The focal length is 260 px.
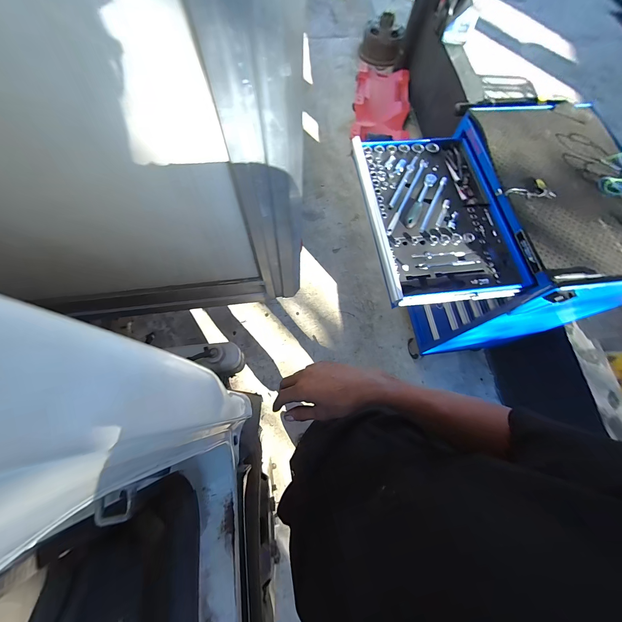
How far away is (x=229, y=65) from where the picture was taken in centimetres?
25.6

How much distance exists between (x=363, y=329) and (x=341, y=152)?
61.89 inches

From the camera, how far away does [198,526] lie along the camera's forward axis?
0.491 m

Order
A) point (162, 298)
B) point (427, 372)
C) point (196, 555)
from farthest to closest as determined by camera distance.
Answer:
point (427, 372) → point (162, 298) → point (196, 555)

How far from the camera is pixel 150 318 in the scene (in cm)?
161.1

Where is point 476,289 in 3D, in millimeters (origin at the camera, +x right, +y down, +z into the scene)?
(464, -60, 743)

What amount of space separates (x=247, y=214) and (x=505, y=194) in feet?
2.687

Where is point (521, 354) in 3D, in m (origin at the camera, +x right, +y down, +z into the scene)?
(1.071, 0.222, 1.349)

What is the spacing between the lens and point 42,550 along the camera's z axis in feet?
0.668

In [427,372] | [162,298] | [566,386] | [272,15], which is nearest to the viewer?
[272,15]

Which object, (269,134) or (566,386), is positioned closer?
(269,134)

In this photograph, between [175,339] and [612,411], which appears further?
[175,339]

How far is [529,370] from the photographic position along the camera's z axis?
1.323 m

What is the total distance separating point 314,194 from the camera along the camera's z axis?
200.0 centimetres

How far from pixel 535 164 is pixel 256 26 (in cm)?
96.3

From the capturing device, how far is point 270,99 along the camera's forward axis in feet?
0.936

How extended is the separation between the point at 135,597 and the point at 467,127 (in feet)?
4.747

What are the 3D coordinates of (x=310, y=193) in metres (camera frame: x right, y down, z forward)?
(-0.002, -0.894, 2.015)

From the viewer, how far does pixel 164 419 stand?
0.233m

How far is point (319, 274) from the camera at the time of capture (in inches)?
69.93

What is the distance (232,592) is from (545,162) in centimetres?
131.9

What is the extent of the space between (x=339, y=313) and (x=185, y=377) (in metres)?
1.461
